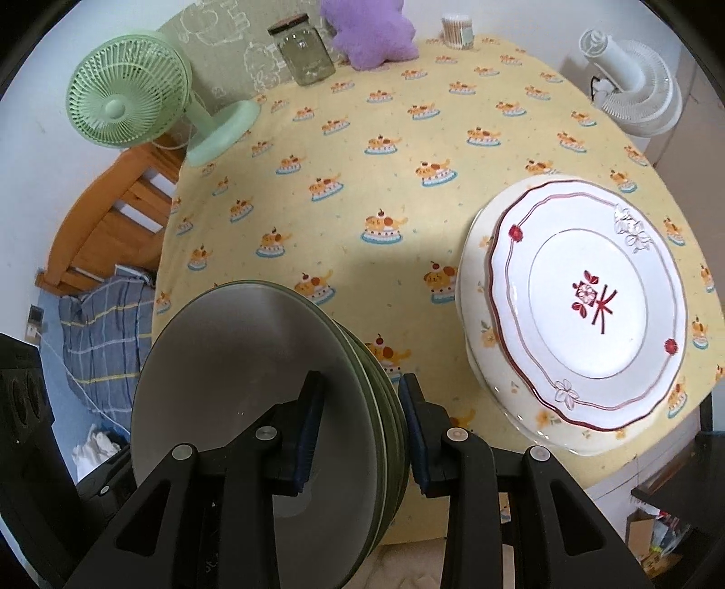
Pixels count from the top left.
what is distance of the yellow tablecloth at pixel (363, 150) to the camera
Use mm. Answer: Maybe 279mm.
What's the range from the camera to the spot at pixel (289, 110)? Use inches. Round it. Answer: About 14in from the camera.
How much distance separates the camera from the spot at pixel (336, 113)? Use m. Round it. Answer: Close to 0.32m.
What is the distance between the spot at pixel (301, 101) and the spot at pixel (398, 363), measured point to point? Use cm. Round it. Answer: Roughly 43cm in a straight line.
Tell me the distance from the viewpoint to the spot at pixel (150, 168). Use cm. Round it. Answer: Maybe 46cm.
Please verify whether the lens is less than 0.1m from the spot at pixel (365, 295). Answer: no
